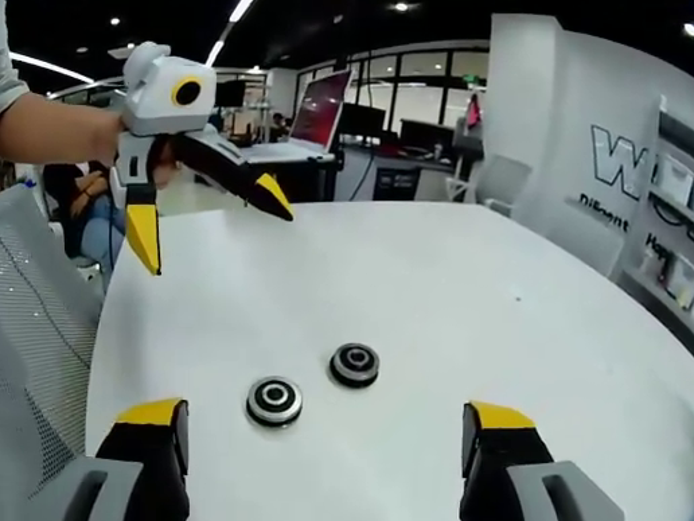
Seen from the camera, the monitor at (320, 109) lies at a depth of 28.6 inches.
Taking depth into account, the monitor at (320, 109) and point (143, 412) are 32.0 inches apart.
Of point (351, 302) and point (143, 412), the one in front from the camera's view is point (143, 412).
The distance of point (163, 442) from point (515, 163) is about 94.3 inches.
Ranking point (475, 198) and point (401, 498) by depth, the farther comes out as point (475, 198).
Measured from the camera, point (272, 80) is 172.7 inches away.
